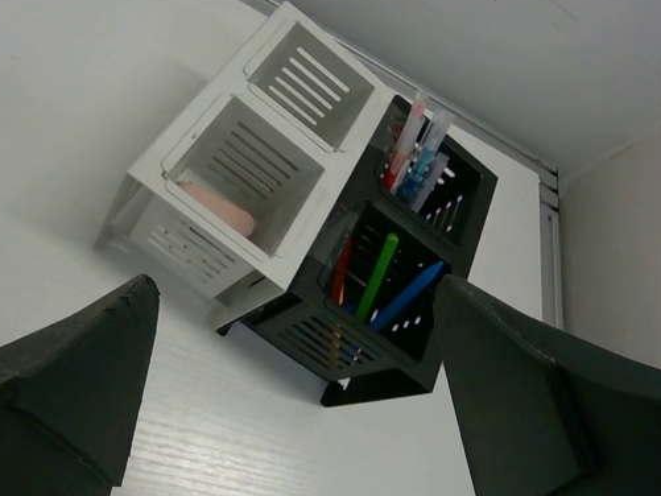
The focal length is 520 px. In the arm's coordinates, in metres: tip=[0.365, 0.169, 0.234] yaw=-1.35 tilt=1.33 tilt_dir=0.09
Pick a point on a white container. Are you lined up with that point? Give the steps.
White container: at (170, 235)
Going straight down, the gripper lands at: (134, 389)
Error right in the image ≈ -0.001 m
Error up in the image ≈ 0.083 m
Image right, in the arm's axes = (cos(yaw), sin(yaw)) = (cos(-1.35), sin(-1.35)) = (0.219, -0.976)
Image up, in the arm's axes = (-sin(yaw), cos(yaw)) = (0.976, 0.219)
Move = error right × image right + error up × image up = -0.001 × (0.219, -0.976) + 0.083 × (0.976, 0.219) = (0.081, 0.019) m
Goal = tip + move = (0.365, 0.169) + (0.081, 0.019) = (0.446, 0.188) m
Distance to move = √(0.081² + 0.019²) = 0.083 m
Lined up (within 0.02 m)? 0.083 ≥ 0.02, so no
